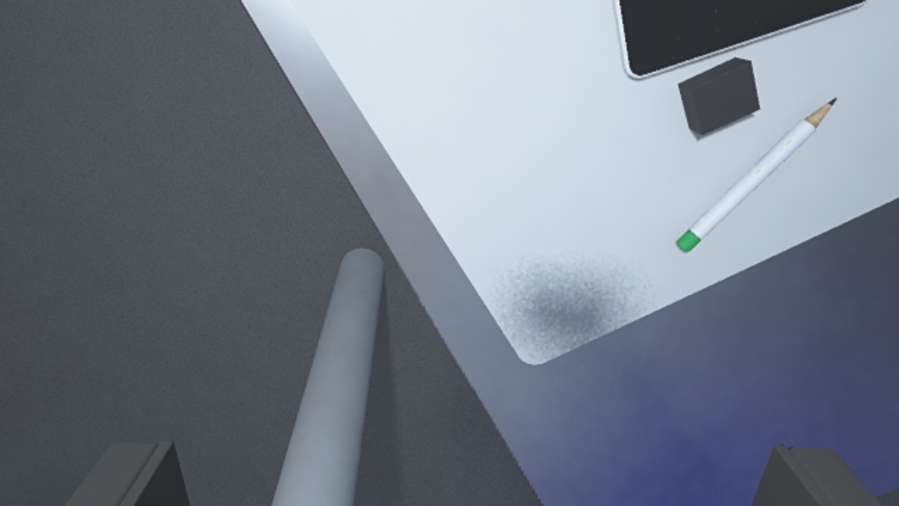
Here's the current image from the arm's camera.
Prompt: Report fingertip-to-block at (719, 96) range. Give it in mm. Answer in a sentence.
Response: Distance from the claw tips to the block at (719, 96) is estimated at 339 mm.

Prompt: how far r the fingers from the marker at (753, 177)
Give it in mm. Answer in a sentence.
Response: Right now, the marker at (753, 177) is 376 mm from the gripper tips.

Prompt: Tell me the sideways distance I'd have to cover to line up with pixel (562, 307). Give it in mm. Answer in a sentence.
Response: To be in line with pixel (562, 307), the fingertips should slide 95 mm right.

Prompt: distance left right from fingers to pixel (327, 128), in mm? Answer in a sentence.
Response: The TCP must translate sideways to align with pixel (327, 128), by 83 mm left.

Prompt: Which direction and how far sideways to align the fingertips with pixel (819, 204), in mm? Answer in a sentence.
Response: Relative to the jaws, the side-to-side position of pixel (819, 204) is 287 mm right.

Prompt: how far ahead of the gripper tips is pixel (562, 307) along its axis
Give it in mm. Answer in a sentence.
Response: Depth-wise, along the approach, pixel (562, 307) lies in front of the fingers by 313 mm.

